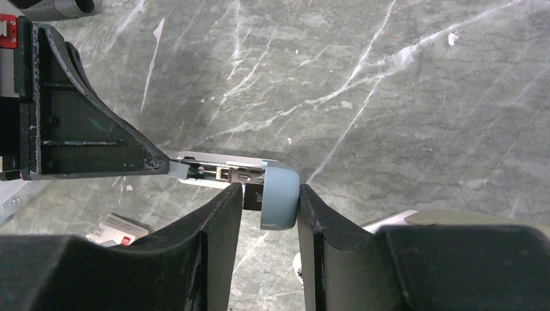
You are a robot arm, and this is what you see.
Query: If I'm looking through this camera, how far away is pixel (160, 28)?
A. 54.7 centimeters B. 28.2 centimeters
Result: B
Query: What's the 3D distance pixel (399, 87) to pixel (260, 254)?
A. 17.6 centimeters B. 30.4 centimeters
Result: A
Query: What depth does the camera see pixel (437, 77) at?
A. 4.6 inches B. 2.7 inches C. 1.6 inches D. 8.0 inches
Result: D
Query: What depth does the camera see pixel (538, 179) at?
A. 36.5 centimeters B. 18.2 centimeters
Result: B
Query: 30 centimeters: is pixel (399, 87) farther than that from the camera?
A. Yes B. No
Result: B
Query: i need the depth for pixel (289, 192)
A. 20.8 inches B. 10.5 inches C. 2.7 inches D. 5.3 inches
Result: D
